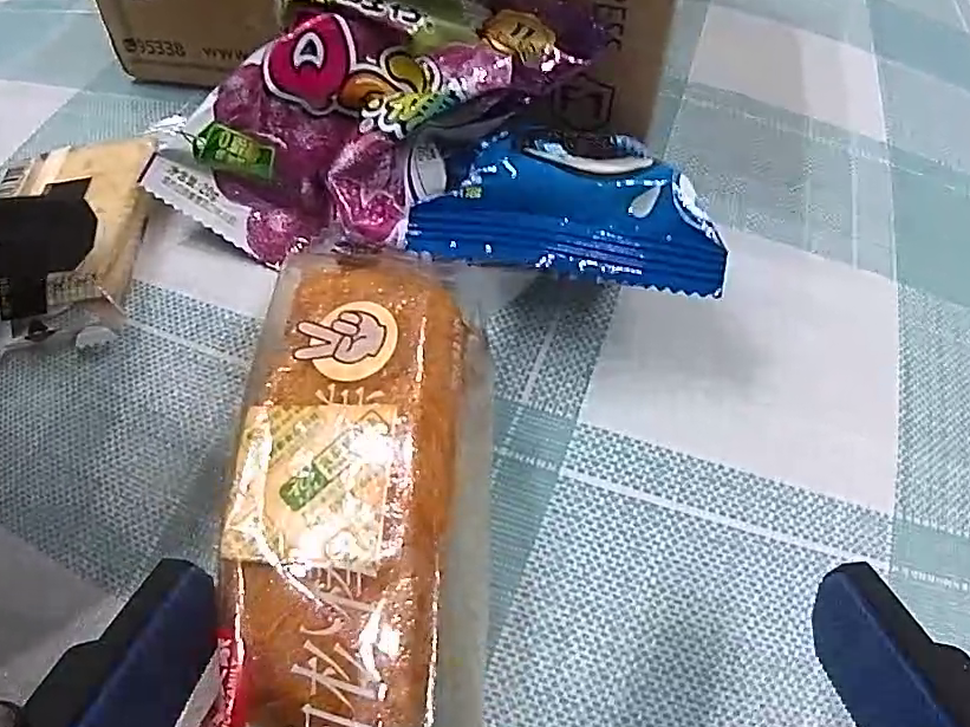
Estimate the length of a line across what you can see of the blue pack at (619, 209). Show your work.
True size: about 5.5 cm
Edges: (451, 186), (712, 223)
Size in pixels = sqrt((712 - 451)^2 + (223 - 186)^2) = 264 px
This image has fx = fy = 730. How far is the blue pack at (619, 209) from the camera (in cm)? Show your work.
Distance from the camera = focal length * true size / size in pixels = 730 * 5.5 / 264 = 15.2 cm
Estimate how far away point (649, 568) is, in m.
0.136
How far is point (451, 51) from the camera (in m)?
0.164
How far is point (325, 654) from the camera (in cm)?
9.9
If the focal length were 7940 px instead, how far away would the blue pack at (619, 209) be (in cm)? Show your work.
Distance from the camera = focal length * true size / size in pixels = 7940 * 5.5 / 264 = 165.4 cm
